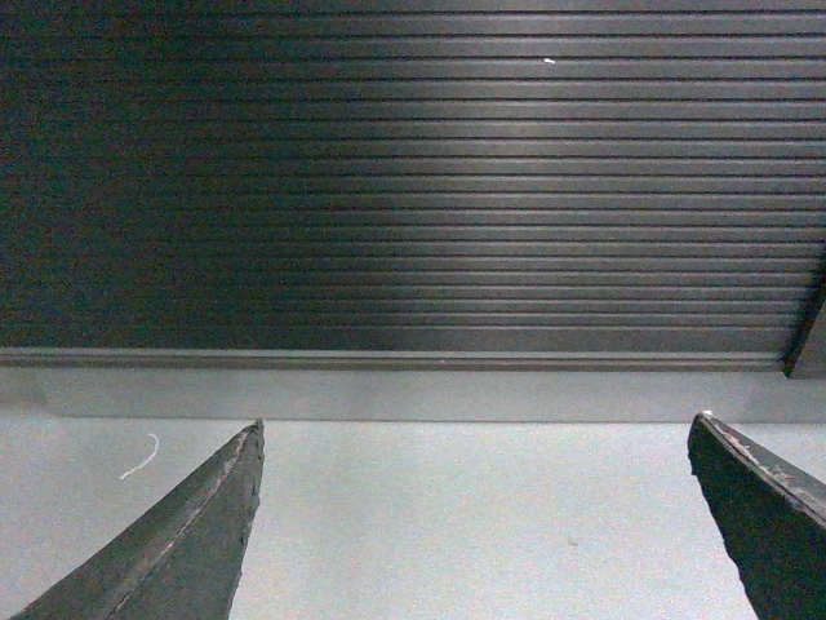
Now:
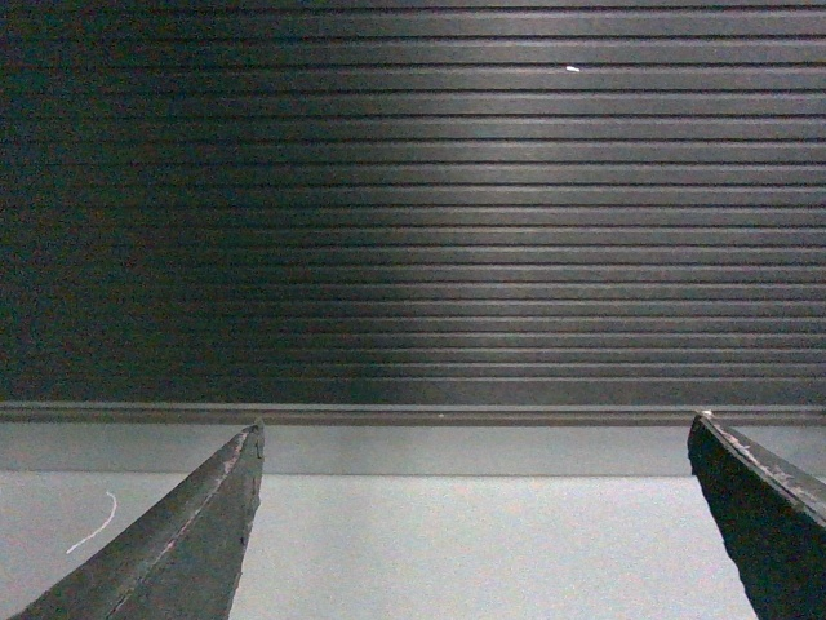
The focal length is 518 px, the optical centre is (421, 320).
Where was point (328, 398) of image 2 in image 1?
[344, 345]
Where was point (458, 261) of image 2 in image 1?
[456, 222]
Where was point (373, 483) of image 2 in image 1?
[381, 427]
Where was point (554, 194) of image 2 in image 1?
[536, 164]
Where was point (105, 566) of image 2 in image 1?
on the gripper
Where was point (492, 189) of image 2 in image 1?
[484, 160]
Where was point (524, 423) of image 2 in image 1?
[513, 367]
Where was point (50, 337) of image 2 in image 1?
[106, 291]
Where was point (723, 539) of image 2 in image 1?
on the gripper
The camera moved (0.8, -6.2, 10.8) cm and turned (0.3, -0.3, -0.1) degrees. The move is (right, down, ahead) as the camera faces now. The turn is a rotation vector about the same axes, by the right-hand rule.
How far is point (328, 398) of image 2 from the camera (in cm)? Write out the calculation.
Match in image 1: (344, 345)
Lens distortion: small
Without the rotation = (344, 345) rotated by (-0.3, 0.3, 0.1) degrees = (347, 348)
Shift in y = 348 - 398 = -50 px
Pixels from centre = 348 - 320 = 28 px
Depth = (focal length * move down - pixels from centre * move ahead) / shift = (518 * (-6.2) - 28 * 10.8) / (-50) = (-3211.6 - 302.4) / (-50) = -3514 / (-50) = 70.3 cm
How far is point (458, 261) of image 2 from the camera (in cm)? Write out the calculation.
Match in image 1: (456, 222)
Lens distortion: small
Without the rotation = (456, 222) rotated by (-0.3, 0.3, 0.1) degrees = (459, 225)
Shift in y = 225 - 261 = -36 px
Pixels from centre = 225 - 320 = -95 px
Depth = (focal length * move down - pixels from centre * move ahead) / shift = (518 * (-6.2) - (-95) * 10.8) / (-36) = (-3211.6 - (-1026)) / (-36) = -2185.6 / (-36) = 60.7 cm
